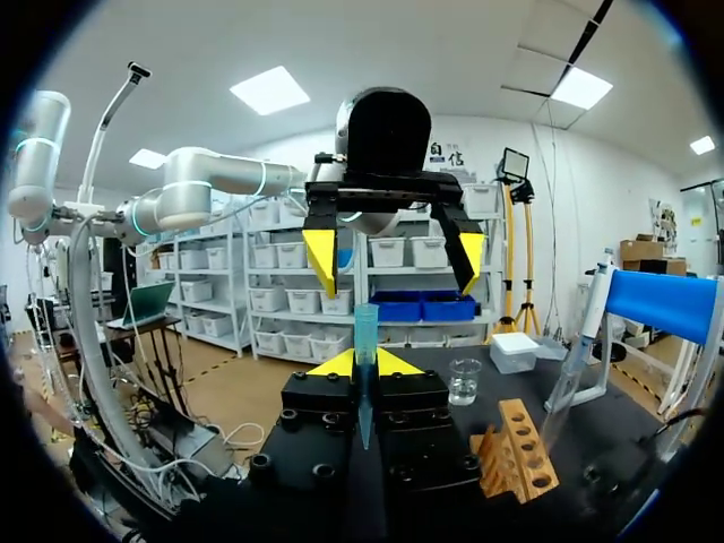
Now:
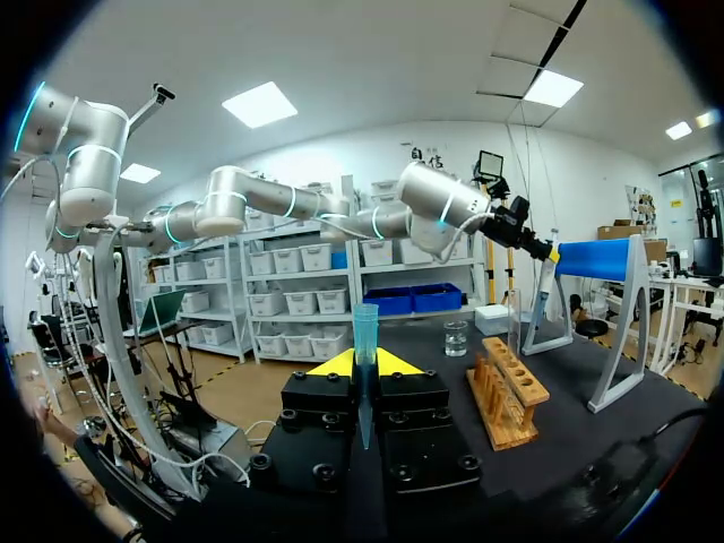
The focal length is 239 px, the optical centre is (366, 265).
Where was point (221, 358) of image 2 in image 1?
[219, 350]
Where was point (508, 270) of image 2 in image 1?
[527, 282]
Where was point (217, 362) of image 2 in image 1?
[216, 354]
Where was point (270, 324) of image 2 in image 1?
[272, 320]
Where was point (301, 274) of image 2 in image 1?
[304, 270]
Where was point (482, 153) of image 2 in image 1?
[507, 150]
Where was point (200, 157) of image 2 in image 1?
[211, 144]
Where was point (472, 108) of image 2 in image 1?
[496, 104]
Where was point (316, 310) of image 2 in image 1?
[318, 310]
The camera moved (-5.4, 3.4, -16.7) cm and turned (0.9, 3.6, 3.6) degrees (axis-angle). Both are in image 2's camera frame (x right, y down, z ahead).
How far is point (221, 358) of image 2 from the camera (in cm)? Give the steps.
Same point in image 1: (219, 350)
Lens distortion: too large to triangulate
Depth by eye ≈ 237.1 cm
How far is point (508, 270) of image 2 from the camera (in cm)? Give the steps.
Same point in image 1: (527, 282)
Lens distortion: too large to triangulate
Depth by eye ≈ 191.6 cm
